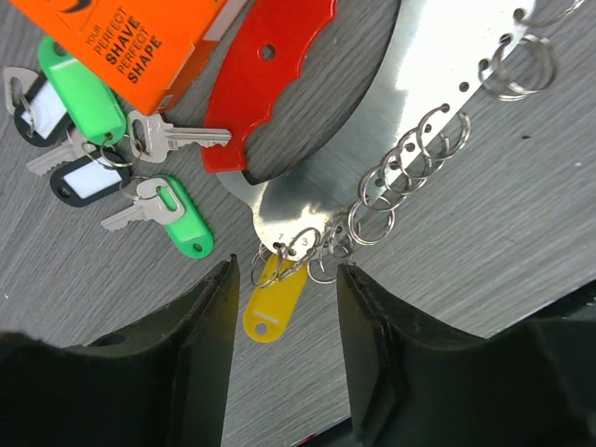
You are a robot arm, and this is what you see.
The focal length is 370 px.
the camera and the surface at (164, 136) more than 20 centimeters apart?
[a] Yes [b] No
b
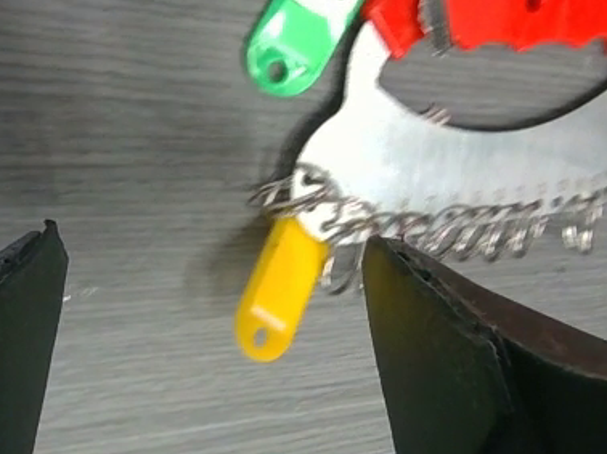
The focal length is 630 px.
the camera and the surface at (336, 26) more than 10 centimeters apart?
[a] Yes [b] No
a
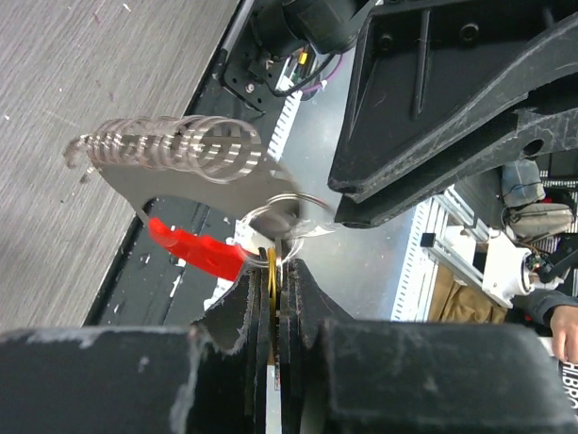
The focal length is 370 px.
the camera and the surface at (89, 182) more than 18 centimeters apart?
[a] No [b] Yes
b
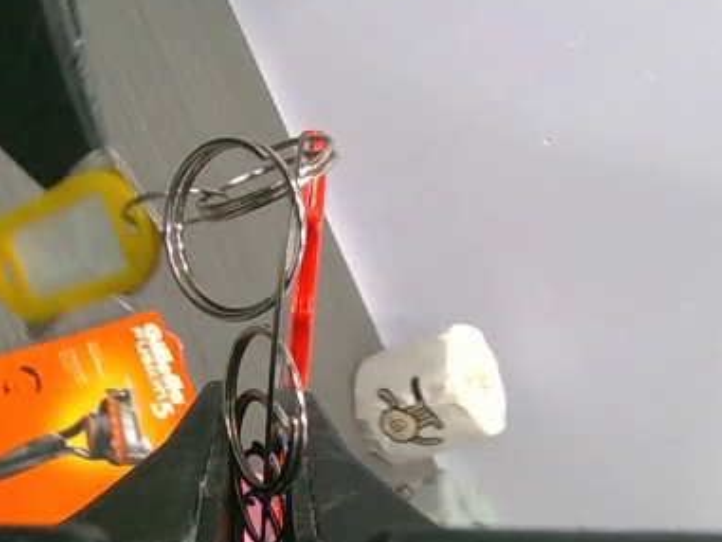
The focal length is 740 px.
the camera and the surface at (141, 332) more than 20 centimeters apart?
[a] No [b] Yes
b
